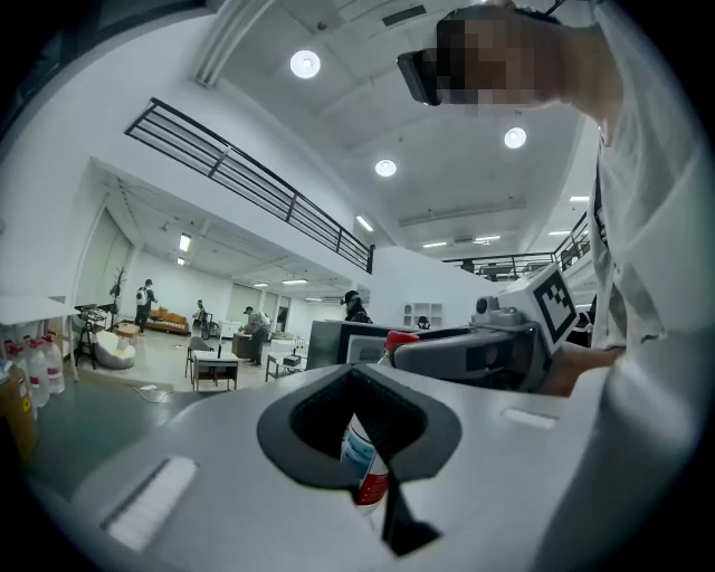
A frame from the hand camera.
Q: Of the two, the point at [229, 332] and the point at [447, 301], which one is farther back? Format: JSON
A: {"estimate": "point at [229, 332]"}
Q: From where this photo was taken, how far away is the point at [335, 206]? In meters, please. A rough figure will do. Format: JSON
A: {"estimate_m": 4.4}
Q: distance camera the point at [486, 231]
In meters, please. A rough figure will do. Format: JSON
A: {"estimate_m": 6.0}
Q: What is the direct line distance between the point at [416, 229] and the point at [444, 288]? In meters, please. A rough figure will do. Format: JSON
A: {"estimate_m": 4.1}
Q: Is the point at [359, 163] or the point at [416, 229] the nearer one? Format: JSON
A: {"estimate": "point at [359, 163]"}
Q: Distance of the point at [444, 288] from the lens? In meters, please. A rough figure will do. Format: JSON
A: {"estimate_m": 3.9}
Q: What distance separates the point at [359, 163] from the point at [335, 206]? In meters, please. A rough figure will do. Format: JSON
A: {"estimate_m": 1.6}
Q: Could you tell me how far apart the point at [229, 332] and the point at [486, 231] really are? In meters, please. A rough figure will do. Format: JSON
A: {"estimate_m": 11.2}
